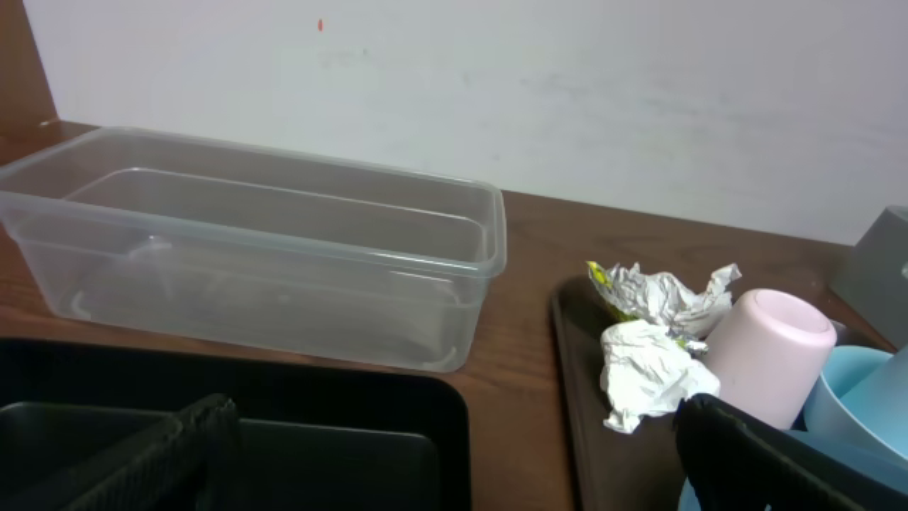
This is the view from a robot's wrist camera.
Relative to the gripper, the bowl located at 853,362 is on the right.
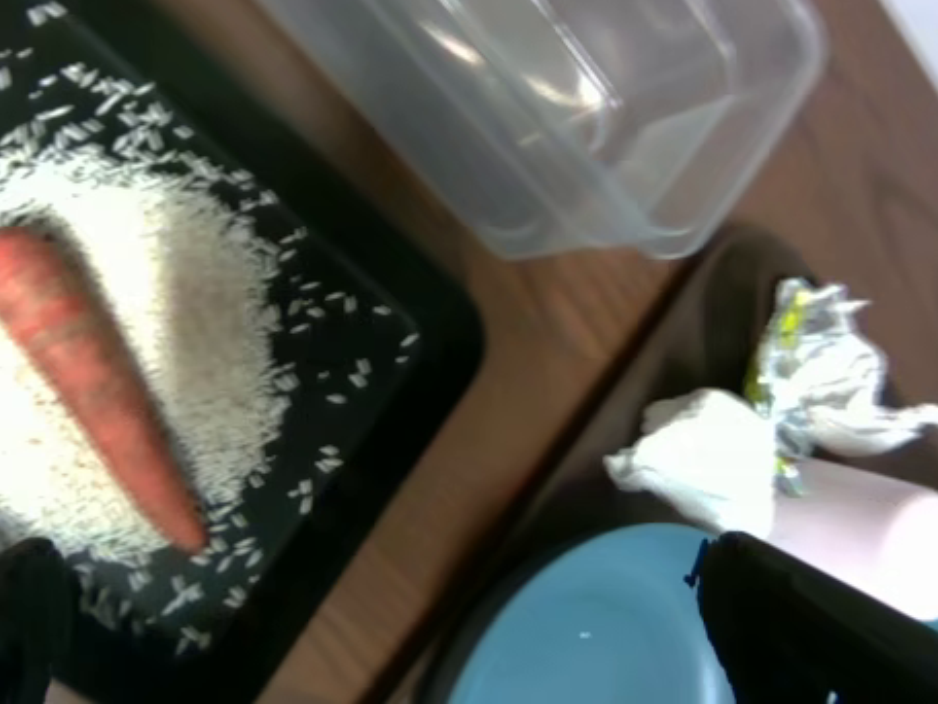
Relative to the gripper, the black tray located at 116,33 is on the left.
